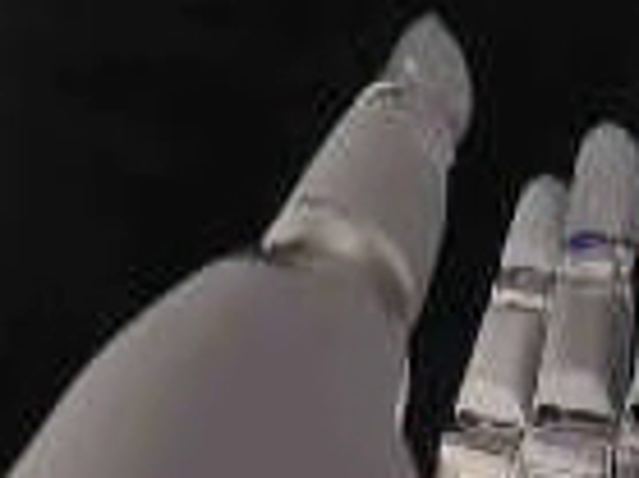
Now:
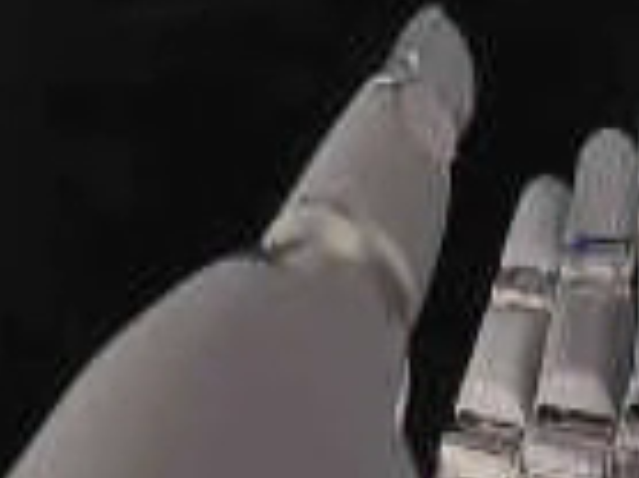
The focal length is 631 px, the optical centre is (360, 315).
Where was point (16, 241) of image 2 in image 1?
[47, 210]
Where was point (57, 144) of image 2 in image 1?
[88, 115]
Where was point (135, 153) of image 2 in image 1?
[166, 125]
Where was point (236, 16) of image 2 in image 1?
out of view
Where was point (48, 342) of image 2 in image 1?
[80, 308]
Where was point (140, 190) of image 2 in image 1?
[171, 160]
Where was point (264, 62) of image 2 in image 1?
[293, 36]
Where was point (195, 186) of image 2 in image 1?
[225, 156]
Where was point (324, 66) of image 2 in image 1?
[352, 41]
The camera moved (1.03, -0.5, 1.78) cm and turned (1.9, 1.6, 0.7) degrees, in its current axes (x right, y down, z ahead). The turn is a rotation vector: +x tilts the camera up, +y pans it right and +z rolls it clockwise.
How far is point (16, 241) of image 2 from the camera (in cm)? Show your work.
Match in image 1: (47, 210)
Lens distortion: too large to triangulate
Depth ≈ 79.3 cm
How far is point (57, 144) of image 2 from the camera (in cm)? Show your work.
Match in image 1: (88, 115)
Lens distortion: too large to triangulate
Depth ≈ 82.7 cm
